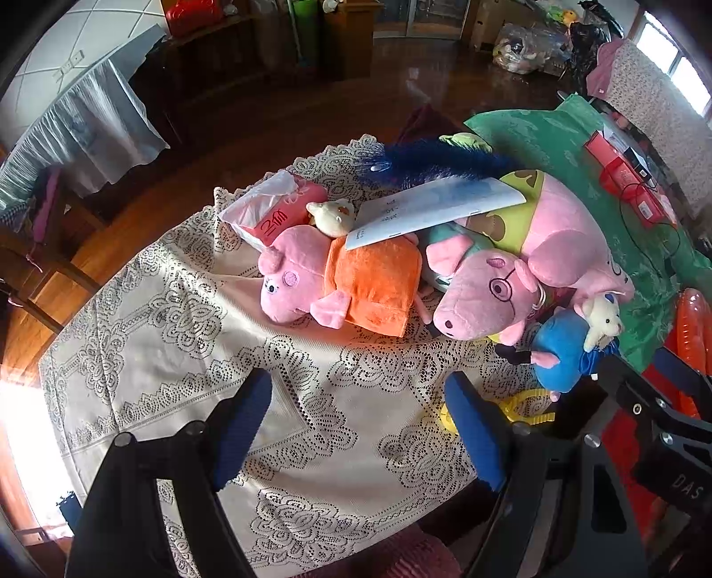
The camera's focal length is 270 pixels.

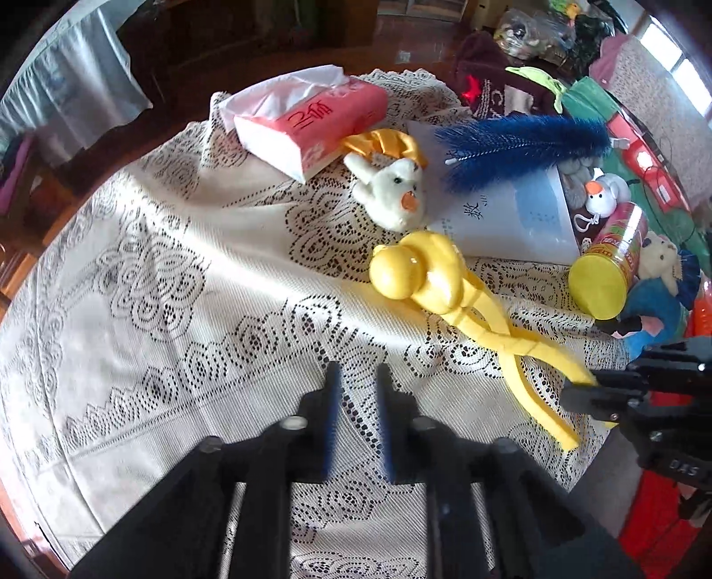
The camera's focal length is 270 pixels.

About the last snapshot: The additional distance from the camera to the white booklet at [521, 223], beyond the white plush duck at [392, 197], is five centimetres.
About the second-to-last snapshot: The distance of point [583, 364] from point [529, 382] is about ten centimetres.
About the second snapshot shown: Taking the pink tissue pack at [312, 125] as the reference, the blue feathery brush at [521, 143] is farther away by three centimetres.
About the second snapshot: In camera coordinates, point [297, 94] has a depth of seventeen centimetres.
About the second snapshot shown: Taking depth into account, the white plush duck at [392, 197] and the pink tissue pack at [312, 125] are eight centimetres apart.
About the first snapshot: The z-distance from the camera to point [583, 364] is twenty-four centimetres.
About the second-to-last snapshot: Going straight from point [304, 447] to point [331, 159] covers forty-five centimetres.
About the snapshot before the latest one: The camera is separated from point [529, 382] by thirty-two centimetres.
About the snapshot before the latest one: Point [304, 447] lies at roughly thirty centimetres from the camera.
